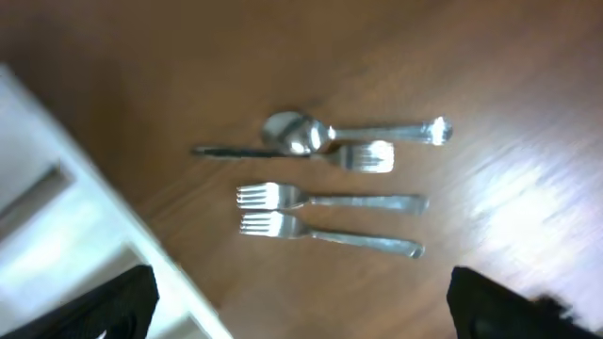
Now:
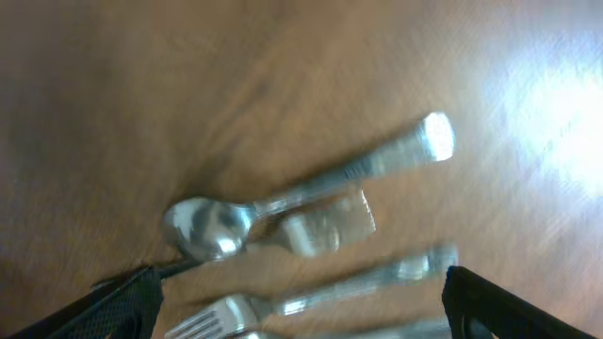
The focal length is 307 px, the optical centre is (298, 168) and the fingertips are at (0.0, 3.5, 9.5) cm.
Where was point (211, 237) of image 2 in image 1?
[291, 141]
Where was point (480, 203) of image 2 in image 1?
[450, 177]
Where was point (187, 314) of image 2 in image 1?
[248, 184]
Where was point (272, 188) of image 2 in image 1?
[342, 126]
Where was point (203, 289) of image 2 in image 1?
[266, 173]
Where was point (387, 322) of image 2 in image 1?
[373, 233]
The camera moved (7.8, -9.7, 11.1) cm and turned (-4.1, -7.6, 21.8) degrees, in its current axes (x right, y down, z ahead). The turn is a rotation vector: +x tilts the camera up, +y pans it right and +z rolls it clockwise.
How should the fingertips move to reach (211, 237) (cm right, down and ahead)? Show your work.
Match in image 1: (291, 141)
Lens distortion: small
Corrected for the turn = (291, 141) rotated by (4.1, 7.6, -21.8) degrees = (317, 116)
Shift in y = 116 - 237 = -121 px
Pixels from centre = 116 - 168 = -52 px
Depth = (focal length * move down - pixels from centre * move ahead) / shift = (307 * (-9.7) - (-52) * 11.1) / (-121) = (-2977.9 - (-577.2)) / (-121) = -2400.7 / (-121) = 19.8 cm
Right of the camera = (x - centre x) * depth / focal length = (211 - 298) * 19.8 / 307 = -5.6 cm
Down from the camera = (y - centre y) * depth / focal length = (237 - 168) * 19.8 / 307 = 4.5 cm
Offset = (right, down, depth) - fingertips = (-5.6, 4.5, 19.8) - (0.0, 3.5, 9.5) = (-5.6, 1.0, 10.3) cm
If I closed now, would that point be between the fingertips? no
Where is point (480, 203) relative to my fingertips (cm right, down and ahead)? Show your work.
Match in image 1: (450, 177)
Lens distortion: small
Corrected for the turn = (450, 177) rotated by (4.1, 7.6, -21.8) degrees = (492, 85)
Shift in y = 85 - 203 = -118 px
Pixels from centre = 85 - 168 = -83 px
Depth = (focal length * move down - pixels from centre * move ahead) / shift = (307 * (-9.7) - (-83) * 11.1) / (-118) = (-2977.9 - (-921.3)) / (-118) = -2056.6 / (-118) = 17.4 cm
Right of the camera = (x - centre x) * depth / focal length = (480 - 298) * 17.4 / 307 = 10.3 cm
Down from the camera = (y - centre y) * depth / focal length = (203 - 168) * 17.4 / 307 = 2.0 cm
Offset = (right, down, depth) - fingertips = (10.3, 2.0, 17.4) - (0.0, 3.5, 9.5) = (10.3, -1.5, 7.9) cm
If I closed now, would that point be between the fingertips? no
